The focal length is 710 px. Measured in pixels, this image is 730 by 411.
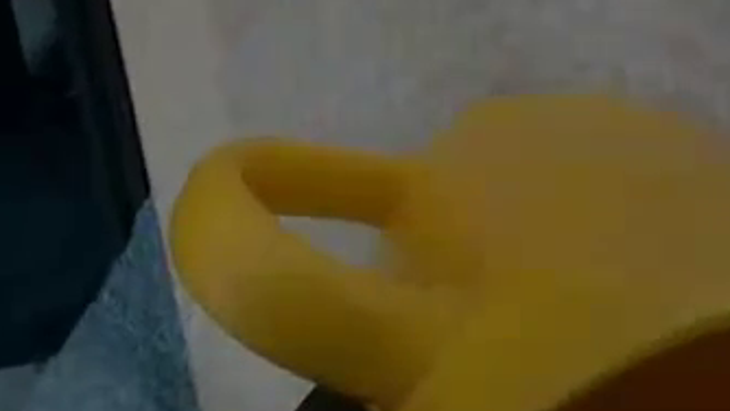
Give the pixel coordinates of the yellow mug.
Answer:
(639,322)

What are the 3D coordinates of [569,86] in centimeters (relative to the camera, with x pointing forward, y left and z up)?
(17.0, -4.6, 2.7)

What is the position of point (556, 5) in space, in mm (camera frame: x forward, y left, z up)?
(170, -43, 45)

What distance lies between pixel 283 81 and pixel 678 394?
0.405 ft

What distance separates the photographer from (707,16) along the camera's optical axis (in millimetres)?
160

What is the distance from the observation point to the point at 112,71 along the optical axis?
21.3 centimetres

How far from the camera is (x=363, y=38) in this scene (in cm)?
18.7

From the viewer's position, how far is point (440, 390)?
0.266 feet

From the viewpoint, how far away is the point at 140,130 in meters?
0.210

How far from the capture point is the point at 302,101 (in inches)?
7.57

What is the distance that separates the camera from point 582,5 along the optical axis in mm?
168

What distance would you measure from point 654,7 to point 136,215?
0.482ft

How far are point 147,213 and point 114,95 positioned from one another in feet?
0.122

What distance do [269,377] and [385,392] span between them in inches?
4.76

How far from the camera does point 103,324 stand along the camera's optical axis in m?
0.219
